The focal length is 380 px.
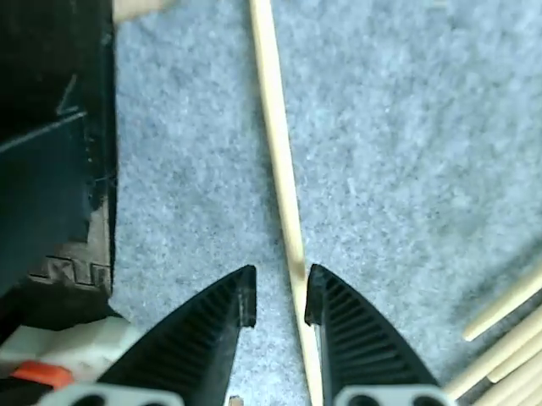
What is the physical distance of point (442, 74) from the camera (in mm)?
99

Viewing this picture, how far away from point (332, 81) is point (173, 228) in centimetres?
6.8

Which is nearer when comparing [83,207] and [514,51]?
[514,51]

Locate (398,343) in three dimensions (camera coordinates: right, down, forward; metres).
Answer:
(0.028, 0.033, 0.090)

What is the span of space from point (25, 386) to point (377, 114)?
145 mm

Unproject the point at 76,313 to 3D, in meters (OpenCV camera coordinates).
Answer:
(-0.075, 0.041, 0.142)

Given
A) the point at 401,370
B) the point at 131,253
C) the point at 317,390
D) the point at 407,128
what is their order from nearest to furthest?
the point at 401,370 → the point at 407,128 → the point at 131,253 → the point at 317,390

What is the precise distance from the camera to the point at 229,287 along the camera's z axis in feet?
0.361

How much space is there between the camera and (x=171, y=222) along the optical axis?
124 millimetres

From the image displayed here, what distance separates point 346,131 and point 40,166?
0.079 metres

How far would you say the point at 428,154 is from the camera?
0.108 metres

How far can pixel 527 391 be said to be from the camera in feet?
0.471

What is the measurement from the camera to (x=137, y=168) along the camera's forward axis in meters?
0.116

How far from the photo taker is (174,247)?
0.419 feet

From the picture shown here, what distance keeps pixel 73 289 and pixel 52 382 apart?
3.1cm

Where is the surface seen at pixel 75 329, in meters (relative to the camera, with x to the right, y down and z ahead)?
(-0.076, 0.047, 0.142)

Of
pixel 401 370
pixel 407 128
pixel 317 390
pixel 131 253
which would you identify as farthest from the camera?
pixel 317 390

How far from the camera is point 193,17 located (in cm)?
9.6

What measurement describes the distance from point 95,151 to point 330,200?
71 millimetres

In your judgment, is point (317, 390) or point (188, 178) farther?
point (317, 390)

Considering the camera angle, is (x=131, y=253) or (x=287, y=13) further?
(x=131, y=253)

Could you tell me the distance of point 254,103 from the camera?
0.345ft

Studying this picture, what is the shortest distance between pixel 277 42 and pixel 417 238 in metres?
0.072
